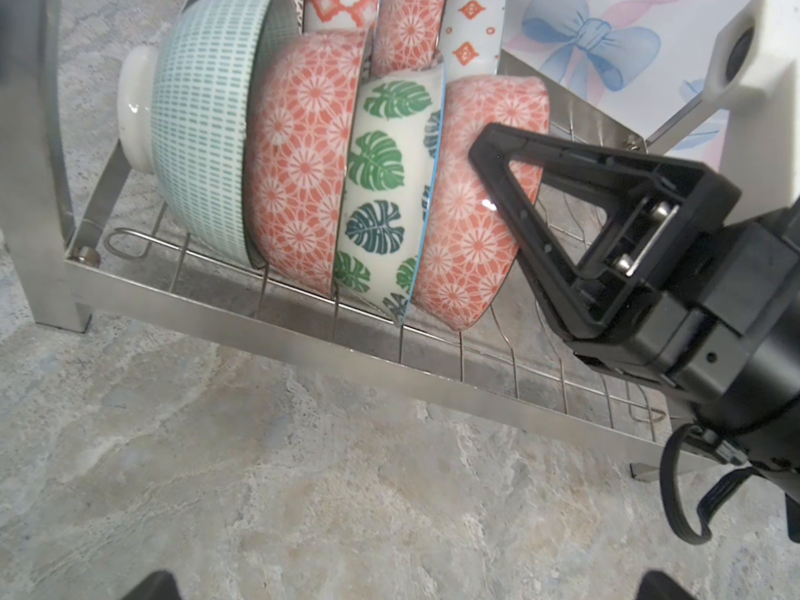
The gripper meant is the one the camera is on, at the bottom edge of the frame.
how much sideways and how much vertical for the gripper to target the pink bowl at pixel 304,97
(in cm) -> 3.8 centimetres to the left, 7.9 centimetres up
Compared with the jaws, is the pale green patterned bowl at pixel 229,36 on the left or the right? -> left
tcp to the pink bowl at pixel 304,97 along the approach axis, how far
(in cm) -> 13.2 centimetres
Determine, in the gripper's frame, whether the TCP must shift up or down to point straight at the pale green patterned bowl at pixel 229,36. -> up
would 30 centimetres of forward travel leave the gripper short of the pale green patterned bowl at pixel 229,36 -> no
